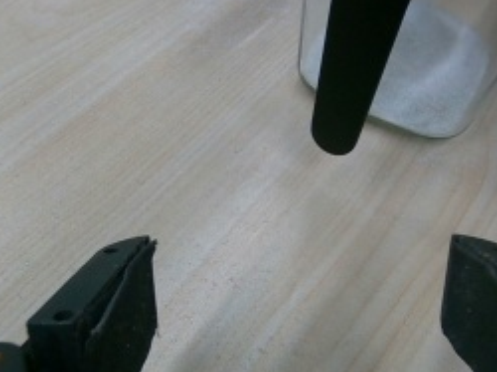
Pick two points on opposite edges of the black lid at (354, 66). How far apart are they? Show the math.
Real size ≈ 1.6 cm
Opposite edges: (322, 55), (380, 76)
Apparent size = √((380 - 322)² + (76 - 55)²) = 62 px
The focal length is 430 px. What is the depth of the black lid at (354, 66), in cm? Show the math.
Distance from the camera = focal length · real size / apparent size = 430 · 1.6 / 62 = 11.1 cm
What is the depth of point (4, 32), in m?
0.194
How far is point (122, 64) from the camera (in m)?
0.185
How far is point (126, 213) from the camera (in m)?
0.148
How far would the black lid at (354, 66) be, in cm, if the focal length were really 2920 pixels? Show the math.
Distance from the camera = focal length · real size / apparent size = 2920 · 1.6 / 62 = 75.4 cm
